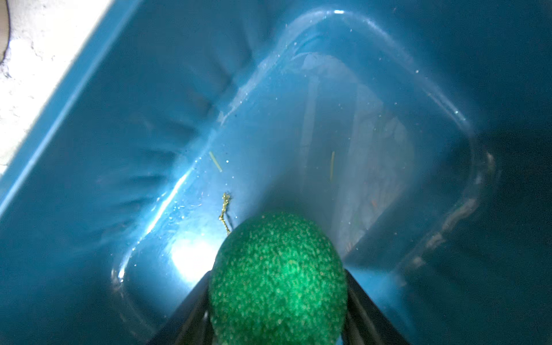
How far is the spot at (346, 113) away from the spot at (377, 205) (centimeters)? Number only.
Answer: 5.3
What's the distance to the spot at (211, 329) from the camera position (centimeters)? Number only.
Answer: 7.5
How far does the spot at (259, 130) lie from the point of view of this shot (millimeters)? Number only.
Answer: 109
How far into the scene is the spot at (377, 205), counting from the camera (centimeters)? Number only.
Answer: 11.3
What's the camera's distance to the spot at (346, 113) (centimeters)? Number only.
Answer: 10.7
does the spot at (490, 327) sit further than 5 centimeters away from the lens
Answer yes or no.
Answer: Yes.
